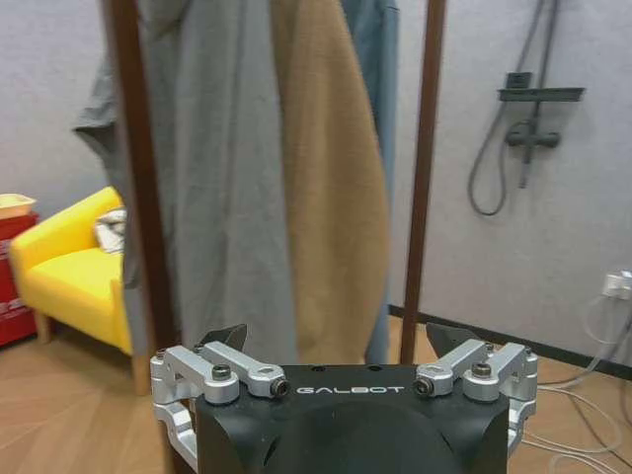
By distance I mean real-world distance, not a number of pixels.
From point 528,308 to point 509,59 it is 3.4 feet.
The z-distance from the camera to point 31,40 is 5.6 feet.
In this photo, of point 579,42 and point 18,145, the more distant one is point 18,145.
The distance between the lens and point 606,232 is 4.9 feet.
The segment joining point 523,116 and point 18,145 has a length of 7.1 feet.
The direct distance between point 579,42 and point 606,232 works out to 2.3 feet.
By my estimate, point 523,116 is 5.0 feet from the camera.
